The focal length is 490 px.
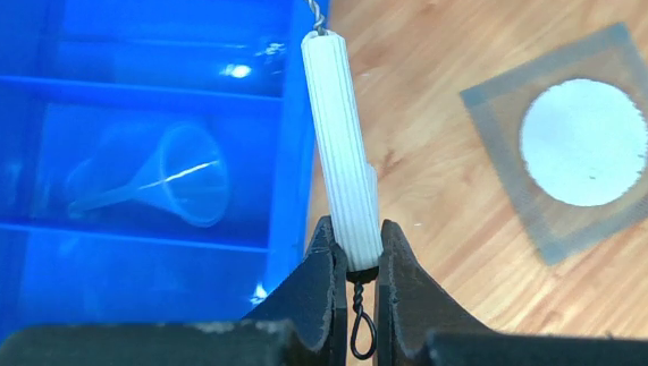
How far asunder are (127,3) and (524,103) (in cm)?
28.0

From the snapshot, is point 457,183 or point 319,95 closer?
point 319,95

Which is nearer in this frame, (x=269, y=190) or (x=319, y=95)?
(x=319, y=95)

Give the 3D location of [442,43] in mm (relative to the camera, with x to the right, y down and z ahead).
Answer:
(81, -95, 326)

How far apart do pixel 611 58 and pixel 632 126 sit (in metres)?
0.049

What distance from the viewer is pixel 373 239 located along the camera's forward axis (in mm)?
118

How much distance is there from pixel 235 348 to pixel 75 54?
1.201 ft

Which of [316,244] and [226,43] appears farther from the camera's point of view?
[226,43]

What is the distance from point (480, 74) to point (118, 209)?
253mm

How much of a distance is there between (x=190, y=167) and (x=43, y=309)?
5.61 inches

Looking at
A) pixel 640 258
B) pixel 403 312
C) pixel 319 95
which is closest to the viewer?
pixel 403 312

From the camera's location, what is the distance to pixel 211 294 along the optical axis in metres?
0.327

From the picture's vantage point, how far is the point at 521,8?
12.67 inches

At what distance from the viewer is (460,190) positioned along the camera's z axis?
31.8 cm

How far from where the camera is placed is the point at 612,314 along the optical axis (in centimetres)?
30.1

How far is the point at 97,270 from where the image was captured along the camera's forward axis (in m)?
0.337

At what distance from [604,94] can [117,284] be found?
346mm

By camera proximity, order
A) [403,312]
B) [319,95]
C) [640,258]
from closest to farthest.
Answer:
[403,312]
[319,95]
[640,258]

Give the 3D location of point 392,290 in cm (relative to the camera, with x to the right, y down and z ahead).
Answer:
(1.3, 2.0, 9.1)

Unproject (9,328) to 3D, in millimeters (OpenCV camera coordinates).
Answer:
(-200, 93, 332)

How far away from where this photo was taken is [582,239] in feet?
1.005

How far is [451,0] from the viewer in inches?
12.90

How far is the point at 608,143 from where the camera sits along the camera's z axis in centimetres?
30.7
